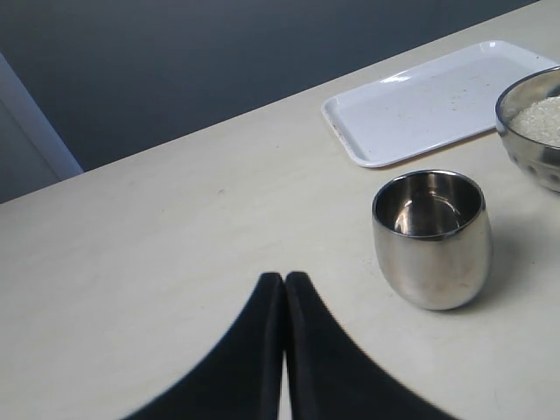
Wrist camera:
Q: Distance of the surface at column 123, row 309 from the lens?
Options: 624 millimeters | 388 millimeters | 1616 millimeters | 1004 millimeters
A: 388 millimeters
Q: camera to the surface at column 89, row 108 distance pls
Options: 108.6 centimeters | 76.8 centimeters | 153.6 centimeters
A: 76.8 centimeters
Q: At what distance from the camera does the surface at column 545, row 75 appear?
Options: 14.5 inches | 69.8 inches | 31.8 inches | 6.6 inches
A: 14.5 inches
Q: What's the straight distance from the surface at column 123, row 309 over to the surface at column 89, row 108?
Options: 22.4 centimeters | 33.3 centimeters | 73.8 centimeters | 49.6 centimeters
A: 49.6 centimeters
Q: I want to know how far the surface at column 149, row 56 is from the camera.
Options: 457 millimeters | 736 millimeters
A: 736 millimeters
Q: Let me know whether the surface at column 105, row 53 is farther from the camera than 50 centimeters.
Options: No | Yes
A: Yes
